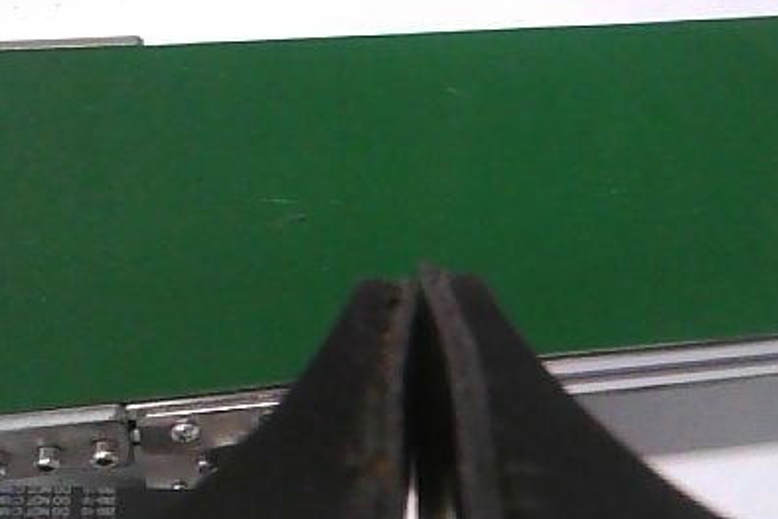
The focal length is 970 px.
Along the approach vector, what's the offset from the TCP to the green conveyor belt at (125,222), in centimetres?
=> To be level with the green conveyor belt at (125,222), the gripper must still advance 18.7 cm.
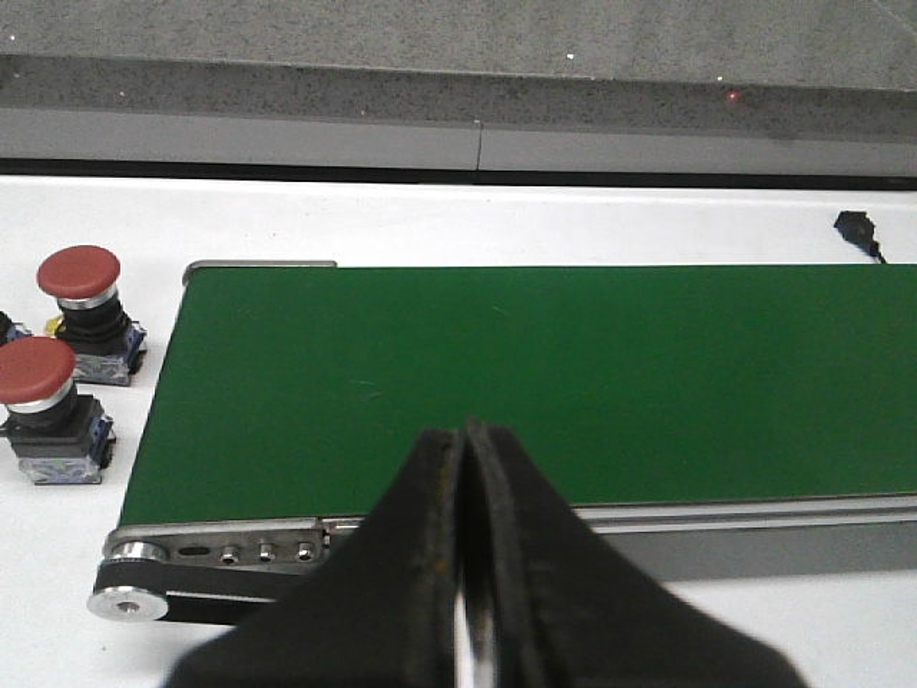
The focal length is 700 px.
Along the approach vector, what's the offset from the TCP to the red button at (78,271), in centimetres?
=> To be level with the red button at (78,271), the gripper must still advance 24.9 cm.
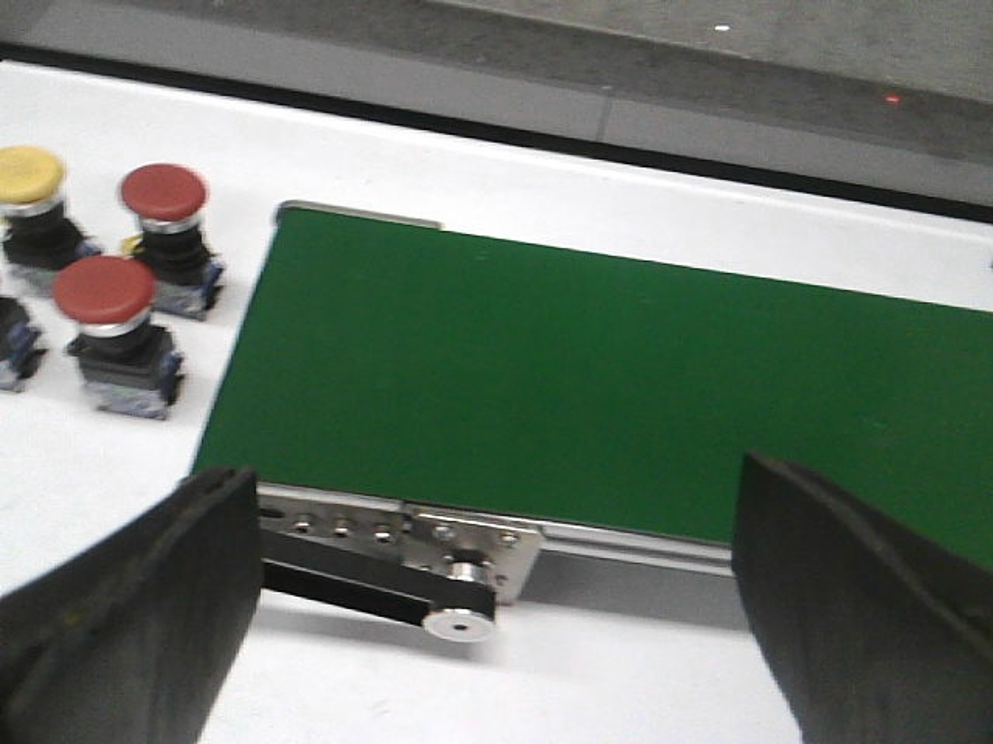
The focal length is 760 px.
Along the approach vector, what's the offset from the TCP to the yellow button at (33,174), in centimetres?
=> To be level with the yellow button at (33,174), the gripper must still advance 25.8 cm.
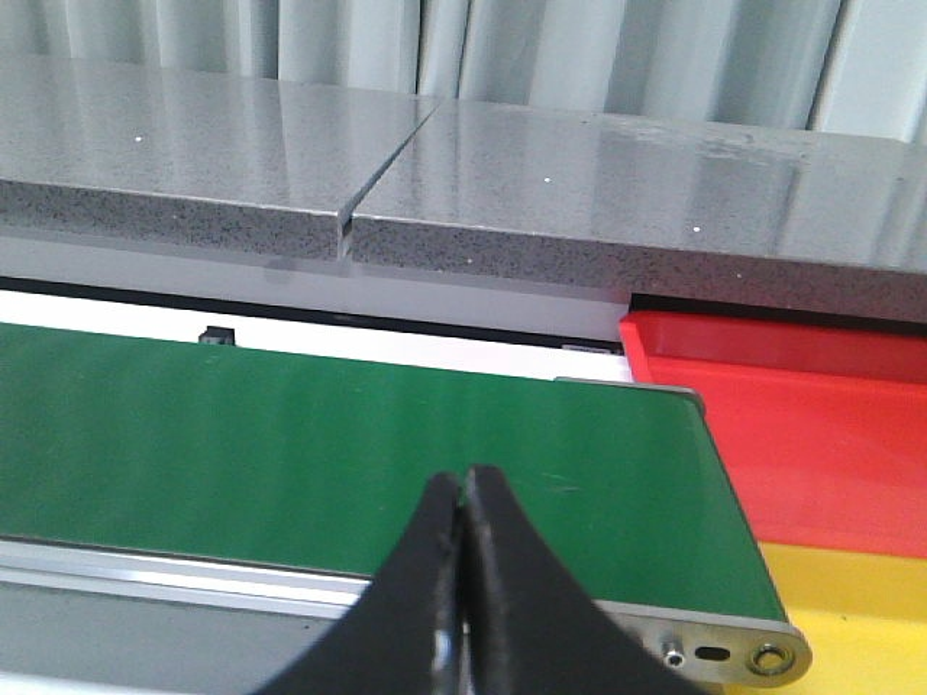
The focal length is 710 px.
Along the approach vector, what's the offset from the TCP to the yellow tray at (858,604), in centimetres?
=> To be level with the yellow tray at (858,604), the gripper must still advance 15.9 cm.
